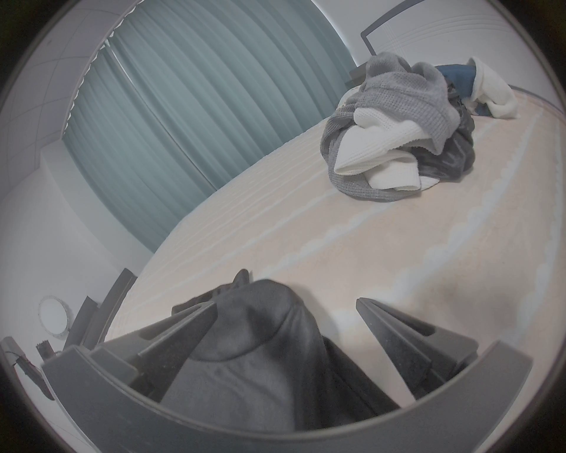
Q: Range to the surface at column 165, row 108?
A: roughly 0.917 m
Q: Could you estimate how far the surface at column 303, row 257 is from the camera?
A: roughly 0.153 m
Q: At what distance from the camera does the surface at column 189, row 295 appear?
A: roughly 0.223 m
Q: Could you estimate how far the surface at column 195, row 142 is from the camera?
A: roughly 1.138 m
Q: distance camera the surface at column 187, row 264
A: roughly 0.331 m
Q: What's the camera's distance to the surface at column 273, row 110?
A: roughly 1.052 m
